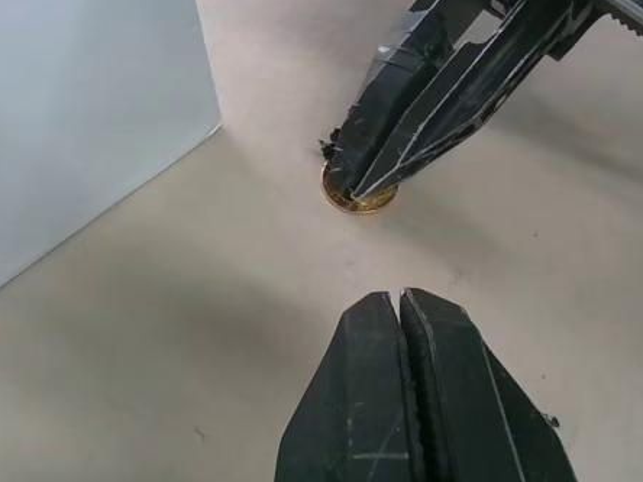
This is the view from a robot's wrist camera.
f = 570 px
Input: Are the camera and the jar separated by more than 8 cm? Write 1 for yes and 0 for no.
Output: not in view
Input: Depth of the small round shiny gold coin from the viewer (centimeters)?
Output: 16 cm
